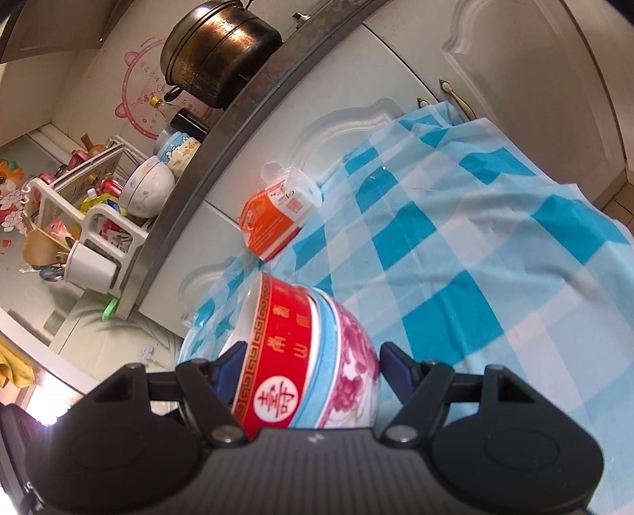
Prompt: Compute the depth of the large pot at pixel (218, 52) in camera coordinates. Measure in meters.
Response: Approximately 0.413 m

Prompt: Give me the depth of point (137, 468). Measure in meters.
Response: Approximately 0.040 m

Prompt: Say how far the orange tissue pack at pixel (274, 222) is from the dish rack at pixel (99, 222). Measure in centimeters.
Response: Approximately 40.0 cm

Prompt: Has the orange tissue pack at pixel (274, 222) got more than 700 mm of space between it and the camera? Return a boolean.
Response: False

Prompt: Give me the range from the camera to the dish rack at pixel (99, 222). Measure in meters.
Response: Approximately 0.483 m

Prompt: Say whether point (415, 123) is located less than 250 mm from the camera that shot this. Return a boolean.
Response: False

